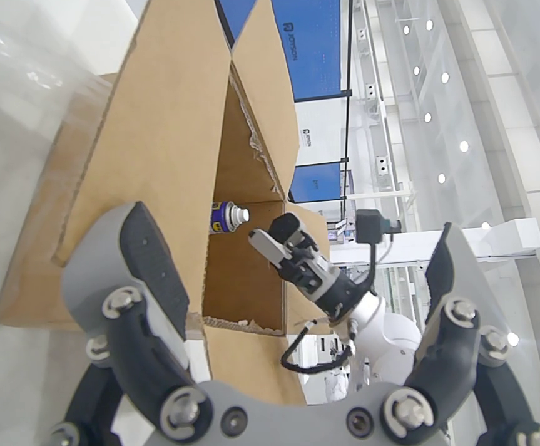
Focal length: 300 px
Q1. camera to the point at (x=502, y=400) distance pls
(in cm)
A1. Estimated at 6.6 centimetres.

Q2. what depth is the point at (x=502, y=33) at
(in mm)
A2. I'd say 4271 millimetres.

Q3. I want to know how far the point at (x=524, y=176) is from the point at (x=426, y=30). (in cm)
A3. approx 381.4 centimetres

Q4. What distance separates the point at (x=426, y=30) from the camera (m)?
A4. It's roughly 5.664 metres from the lens.

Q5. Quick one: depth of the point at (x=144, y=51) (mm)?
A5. The depth is 133 millimetres.

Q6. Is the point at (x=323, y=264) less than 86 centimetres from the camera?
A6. yes

